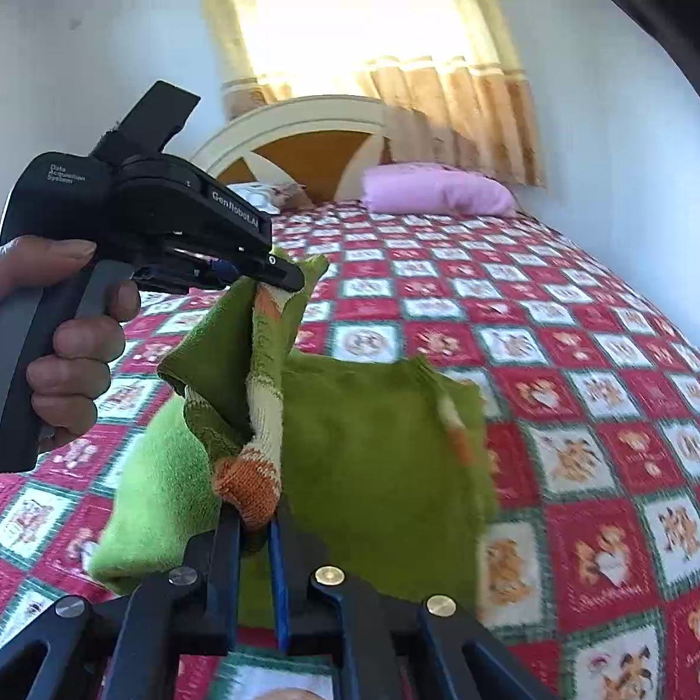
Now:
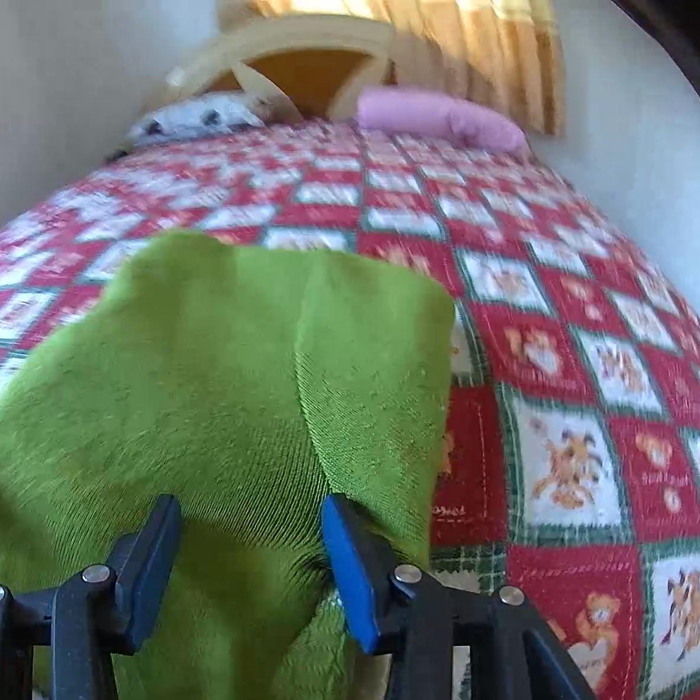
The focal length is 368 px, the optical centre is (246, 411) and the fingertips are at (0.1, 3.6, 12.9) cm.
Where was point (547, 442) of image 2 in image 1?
[555, 449]
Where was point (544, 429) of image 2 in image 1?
[552, 442]
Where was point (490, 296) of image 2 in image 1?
[504, 360]
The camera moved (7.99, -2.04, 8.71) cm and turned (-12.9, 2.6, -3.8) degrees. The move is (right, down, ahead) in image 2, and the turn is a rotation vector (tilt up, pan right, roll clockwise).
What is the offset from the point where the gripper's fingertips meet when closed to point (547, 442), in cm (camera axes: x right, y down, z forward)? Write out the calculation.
Match in image 1: (555, 449)
Lens distortion: too large to triangulate
Depth ≈ 14.5 cm
Right of the camera ≈ 15.9 cm
Down from the camera ≈ 1.6 cm
From the fingertips = (right, down, depth) − fingertips = (15.9, 1.6, 14.5) − (0.1, 3.6, 12.9) = (15.8, -2.0, 1.6) cm
Between the fingers? no
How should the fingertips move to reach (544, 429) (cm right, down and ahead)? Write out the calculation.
Match in image 1: (552, 442)
Lens distortion: too large to triangulate
Depth ≈ 15.1 cm
Right of the camera ≈ 16.2 cm
Down from the camera ≈ 1.0 cm
From the fingertips = (right, down, depth) − fingertips = (16.2, 1.0, 15.1) − (0.1, 3.6, 12.9) = (16.1, -2.6, 2.2) cm
Between the fingers? no
